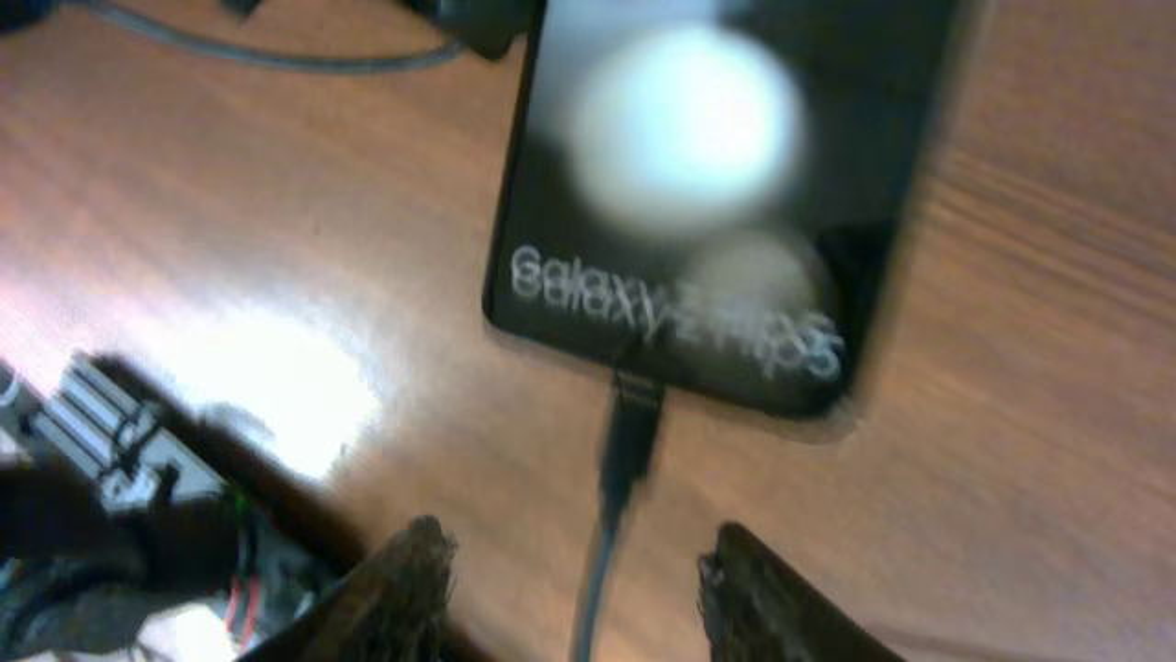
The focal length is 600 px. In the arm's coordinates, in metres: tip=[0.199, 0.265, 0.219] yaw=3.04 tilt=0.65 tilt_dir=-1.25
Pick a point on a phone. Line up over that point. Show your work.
Phone: at (724, 116)
Where the gripper would land: (715, 462)
Gap right in the image ≈ 0.024 m
Gap up in the image ≈ 0.070 m
Image right, in the arm's axes = (cos(yaw), sin(yaw)) = (cos(3.04), sin(3.04)) = (-0.995, 0.101)
Image up, in the arm's axes = (-sin(yaw), cos(yaw)) = (-0.101, -0.995)
Move = gap right × image right + gap up × image up = 0.024 × (-0.995, 0.101) + 0.070 × (-0.101, -0.995) = (-0.031, -0.067) m
New position = tip + move = (0.199, 0.265) + (-0.031, -0.067) = (0.168, 0.198) m
Distance to move = √((-0.031)² + (-0.067)²) = 0.074 m
Lined up before the move (within 0.02 m)? 0.074 ≥ 0.02, so no
